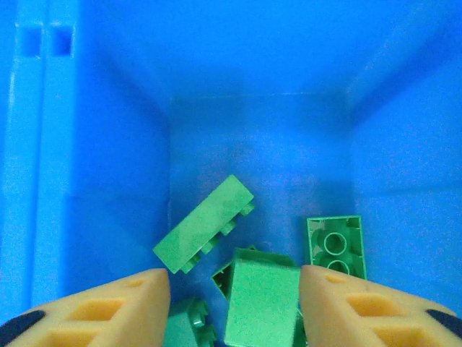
Which side edge of the image, right or left, would the blue bin at pixel 326,101 reach if pushed sideways along the longest route out? Answer: left
Scanning the photo from top to bottom, do you reach the green lego at pixel 196,233 after the green brick at pixel 186,330? Answer: no
